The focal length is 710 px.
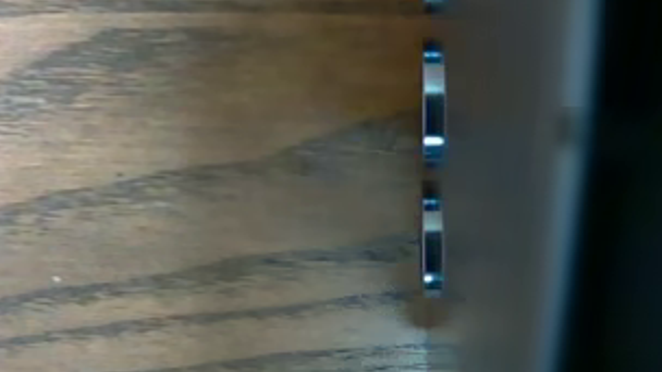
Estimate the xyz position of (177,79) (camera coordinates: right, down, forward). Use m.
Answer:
(-0.020, -0.015, 0.104)

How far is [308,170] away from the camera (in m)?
0.104

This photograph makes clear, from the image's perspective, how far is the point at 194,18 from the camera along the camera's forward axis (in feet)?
0.328

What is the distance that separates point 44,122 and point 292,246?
0.039 meters

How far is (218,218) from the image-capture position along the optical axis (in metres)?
0.111

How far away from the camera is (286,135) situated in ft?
0.338

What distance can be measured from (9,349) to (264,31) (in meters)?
0.074

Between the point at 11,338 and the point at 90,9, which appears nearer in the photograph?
the point at 90,9

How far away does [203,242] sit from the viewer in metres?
0.113

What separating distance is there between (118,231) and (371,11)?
0.173ft

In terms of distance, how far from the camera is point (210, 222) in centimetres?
11.1

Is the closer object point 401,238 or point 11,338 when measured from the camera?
point 401,238

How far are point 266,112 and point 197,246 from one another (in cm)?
2.5

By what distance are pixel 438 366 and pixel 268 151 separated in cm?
4.2

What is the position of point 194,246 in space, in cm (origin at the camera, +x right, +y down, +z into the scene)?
(-2.0, 0.9, 11.4)

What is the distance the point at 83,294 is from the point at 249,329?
2.7 centimetres

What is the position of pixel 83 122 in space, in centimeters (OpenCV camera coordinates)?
(-3.4, -0.9, 11.0)

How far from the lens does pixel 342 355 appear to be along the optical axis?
11.5 centimetres

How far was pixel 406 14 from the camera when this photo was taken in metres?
0.093

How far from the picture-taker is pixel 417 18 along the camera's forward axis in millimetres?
93

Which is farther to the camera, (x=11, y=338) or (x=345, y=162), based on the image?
(x=11, y=338)
